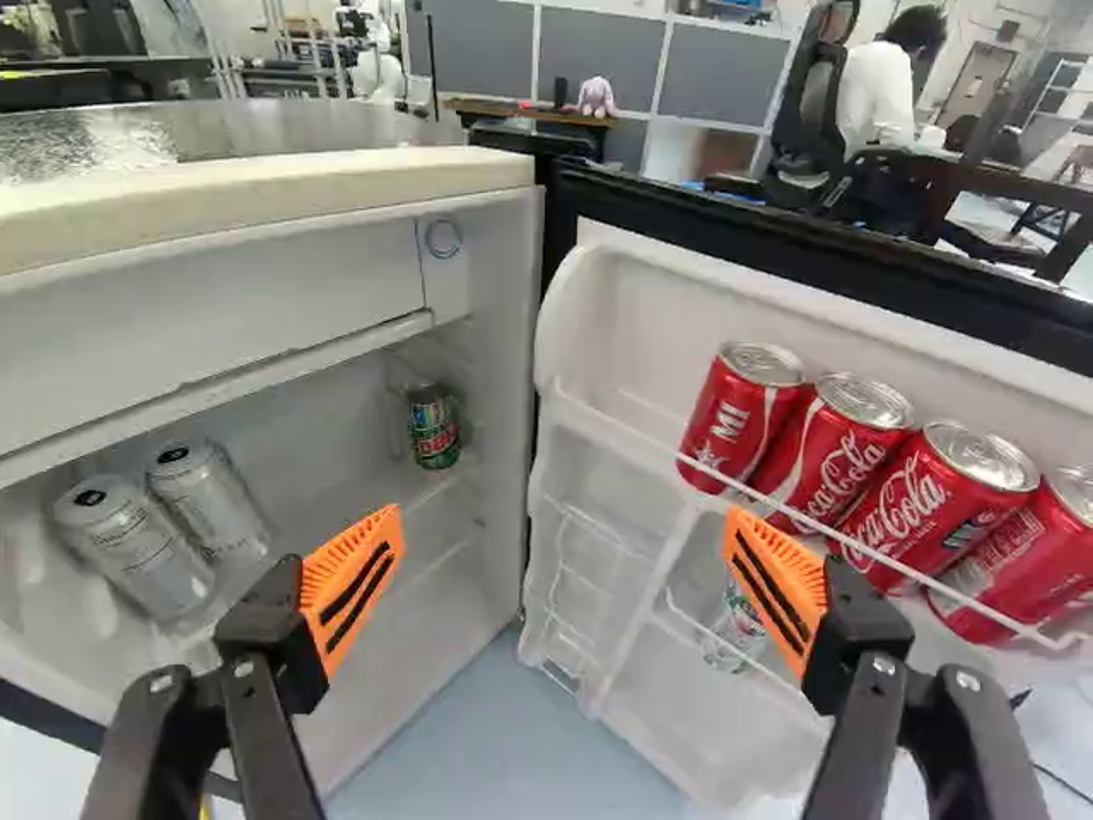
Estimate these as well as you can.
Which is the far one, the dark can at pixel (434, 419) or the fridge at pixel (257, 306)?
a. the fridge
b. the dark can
b
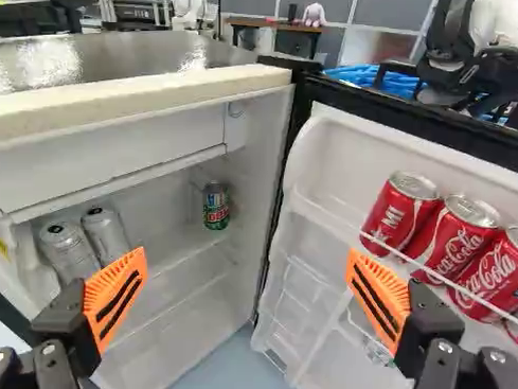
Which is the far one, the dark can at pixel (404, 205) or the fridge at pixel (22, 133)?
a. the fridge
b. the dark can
b
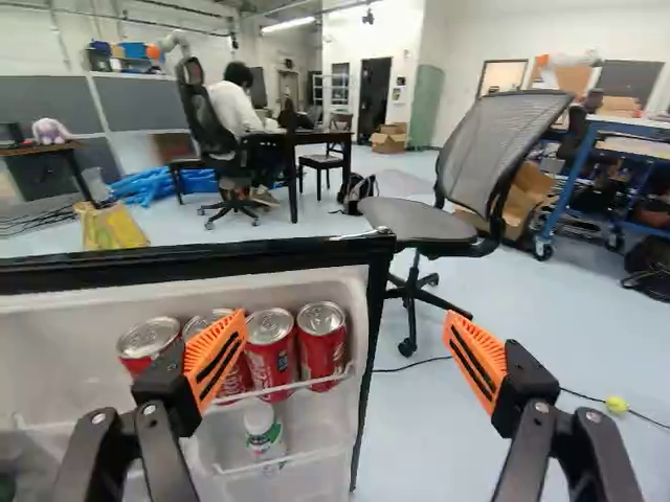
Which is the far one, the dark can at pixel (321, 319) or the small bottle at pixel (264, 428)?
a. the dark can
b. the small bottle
b
